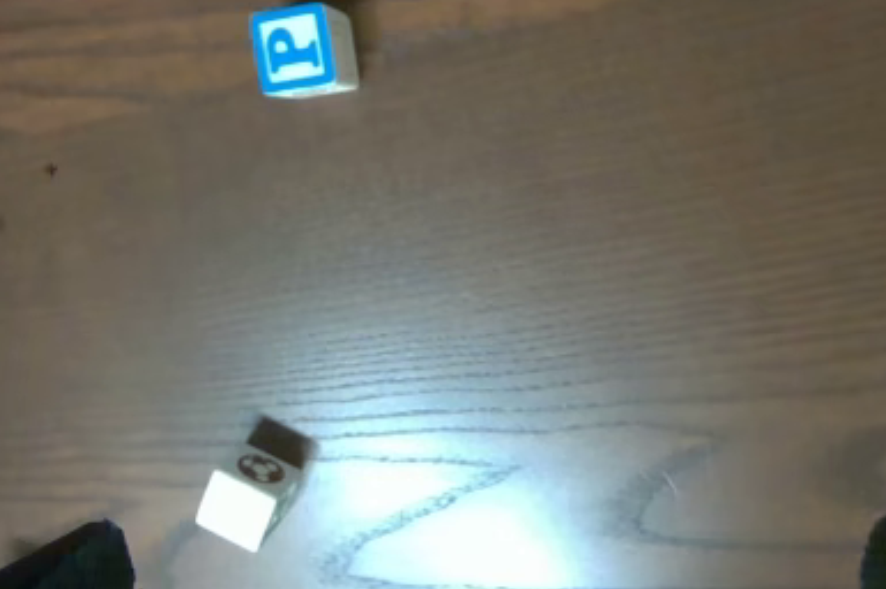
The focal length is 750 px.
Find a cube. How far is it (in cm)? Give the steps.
Position in the image: (300, 33)
Endpoints: (255, 59), (353, 42)
Apparent size = √((353 - 255)² + (59 - 42)²) = 99 px
Real size ≈ 3.7 cm
Distance from the camera = focal length × real size / apparent size = 750 × 3.7 / 99 = 28.0 cm
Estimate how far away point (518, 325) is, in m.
0.318
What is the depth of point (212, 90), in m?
0.316
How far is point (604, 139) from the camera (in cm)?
29.7
